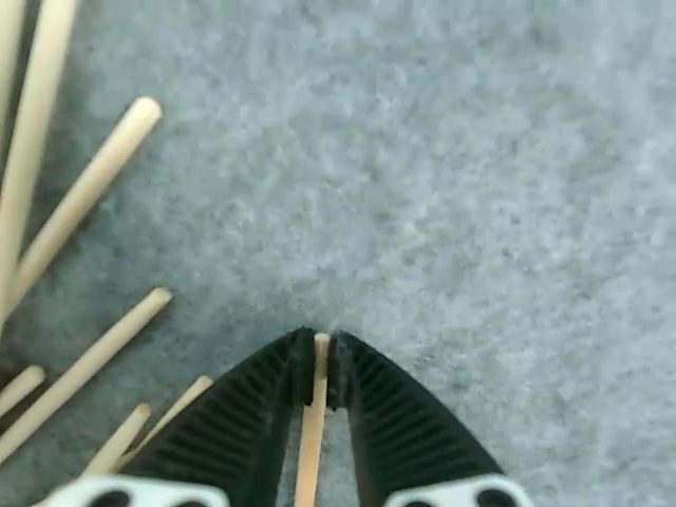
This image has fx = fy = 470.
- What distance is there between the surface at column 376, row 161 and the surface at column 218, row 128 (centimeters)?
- roughly 3.5 cm
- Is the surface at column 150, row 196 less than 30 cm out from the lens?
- yes
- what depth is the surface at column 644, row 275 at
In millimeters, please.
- roughly 107 mm
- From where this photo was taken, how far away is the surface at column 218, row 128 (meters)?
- roughly 0.104 m
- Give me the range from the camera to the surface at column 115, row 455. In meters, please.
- roughly 0.137 m
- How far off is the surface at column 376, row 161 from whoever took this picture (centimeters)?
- roughly 10.3 cm
